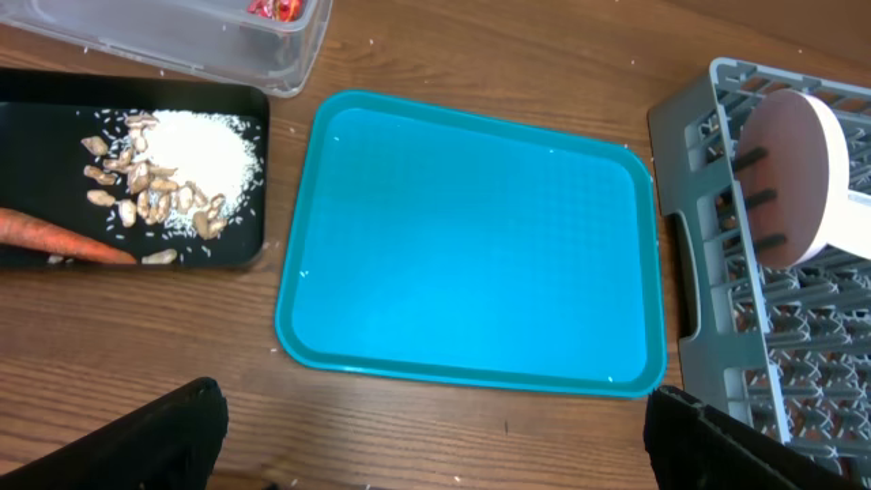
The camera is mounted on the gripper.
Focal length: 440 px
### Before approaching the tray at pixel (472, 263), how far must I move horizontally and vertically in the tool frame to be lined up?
3.8 cm to the right; 15.5 cm down.

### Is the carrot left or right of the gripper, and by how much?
34.2 cm to the left.

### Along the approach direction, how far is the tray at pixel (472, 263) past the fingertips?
Around 35.2 cm.

